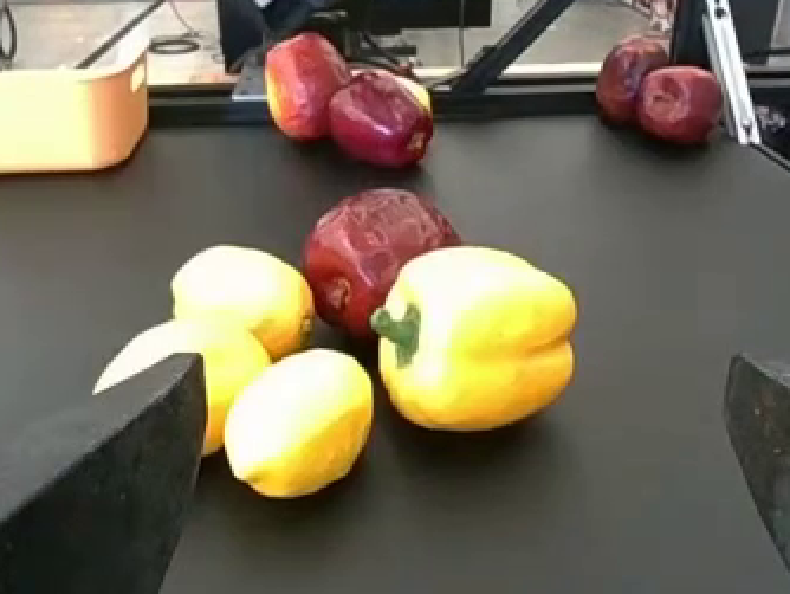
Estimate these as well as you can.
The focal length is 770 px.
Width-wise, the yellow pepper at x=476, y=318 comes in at 8 cm.
